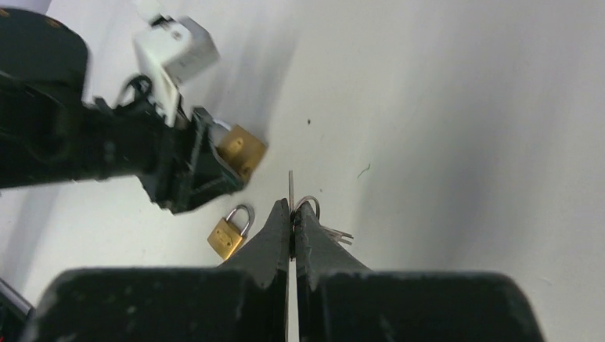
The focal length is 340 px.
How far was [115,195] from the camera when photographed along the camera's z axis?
18.17 inches

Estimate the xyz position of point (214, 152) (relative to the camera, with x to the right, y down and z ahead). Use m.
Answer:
(-0.078, -0.017, 0.297)

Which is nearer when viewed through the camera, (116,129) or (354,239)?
(116,129)

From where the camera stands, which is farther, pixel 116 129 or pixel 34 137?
pixel 116 129

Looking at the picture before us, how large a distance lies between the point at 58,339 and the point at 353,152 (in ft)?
1.030

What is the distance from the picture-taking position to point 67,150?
22.6 centimetres

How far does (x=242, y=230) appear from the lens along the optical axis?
361 millimetres

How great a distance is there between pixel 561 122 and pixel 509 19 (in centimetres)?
10.5

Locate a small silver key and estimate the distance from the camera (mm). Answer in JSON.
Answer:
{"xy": [289, 183], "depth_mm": 354}

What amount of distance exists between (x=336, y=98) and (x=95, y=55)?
1.504ft

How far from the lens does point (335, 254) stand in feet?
0.285

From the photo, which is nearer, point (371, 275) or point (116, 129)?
point (371, 275)

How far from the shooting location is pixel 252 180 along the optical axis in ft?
1.229

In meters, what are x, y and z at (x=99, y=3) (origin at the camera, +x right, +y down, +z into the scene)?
(-0.369, -0.304, 0.601)

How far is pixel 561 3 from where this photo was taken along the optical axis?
0.288 metres

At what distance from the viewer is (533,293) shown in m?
0.250

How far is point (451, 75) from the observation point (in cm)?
31.2

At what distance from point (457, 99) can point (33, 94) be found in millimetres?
313
